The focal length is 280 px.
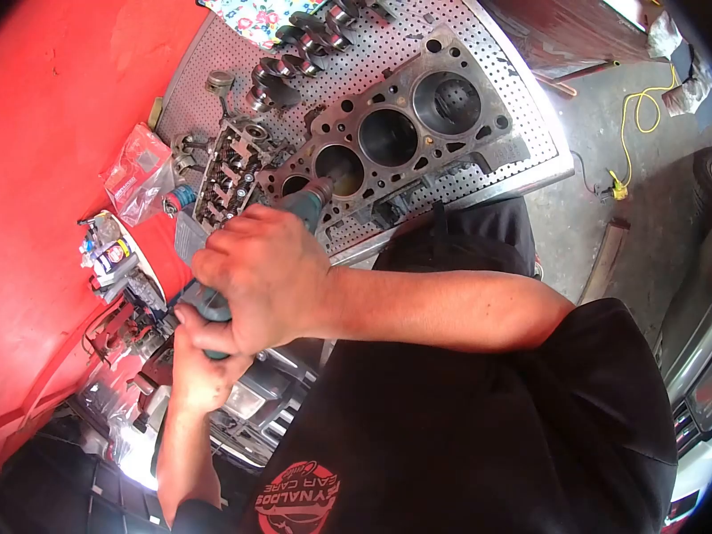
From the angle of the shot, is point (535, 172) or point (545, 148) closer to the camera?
point (545, 148)

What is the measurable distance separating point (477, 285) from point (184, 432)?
0.308m

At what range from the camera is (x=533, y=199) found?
998 millimetres

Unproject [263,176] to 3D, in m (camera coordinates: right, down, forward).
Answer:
(-0.142, -0.142, 0.393)

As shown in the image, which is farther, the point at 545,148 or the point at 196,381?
the point at 545,148

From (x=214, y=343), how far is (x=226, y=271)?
5.3 centimetres

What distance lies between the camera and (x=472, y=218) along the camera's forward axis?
0.470 m

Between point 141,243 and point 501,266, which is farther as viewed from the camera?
point 141,243

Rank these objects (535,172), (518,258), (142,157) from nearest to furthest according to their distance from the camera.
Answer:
(518,258) < (535,172) < (142,157)

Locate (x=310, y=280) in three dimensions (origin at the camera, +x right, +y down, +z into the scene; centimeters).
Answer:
(-3.3, 0.9, 19.5)

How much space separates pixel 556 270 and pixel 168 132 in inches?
70.25

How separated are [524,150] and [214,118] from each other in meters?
0.769

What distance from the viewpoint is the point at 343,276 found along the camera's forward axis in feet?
0.694

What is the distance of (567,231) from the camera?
0.996 meters

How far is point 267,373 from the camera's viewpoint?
151.2 centimetres

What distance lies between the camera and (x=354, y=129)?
0.297m

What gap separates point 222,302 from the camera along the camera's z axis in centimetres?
17.0

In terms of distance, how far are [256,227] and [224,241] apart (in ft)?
0.082

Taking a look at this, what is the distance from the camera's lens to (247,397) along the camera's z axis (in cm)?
149.0

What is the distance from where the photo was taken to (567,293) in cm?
114.1

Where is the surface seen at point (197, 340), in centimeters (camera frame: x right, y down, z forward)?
(-10.6, 4.9, 15.7)

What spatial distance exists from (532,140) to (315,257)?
18.95 inches

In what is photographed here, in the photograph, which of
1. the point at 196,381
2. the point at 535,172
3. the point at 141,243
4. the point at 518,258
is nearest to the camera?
the point at 196,381
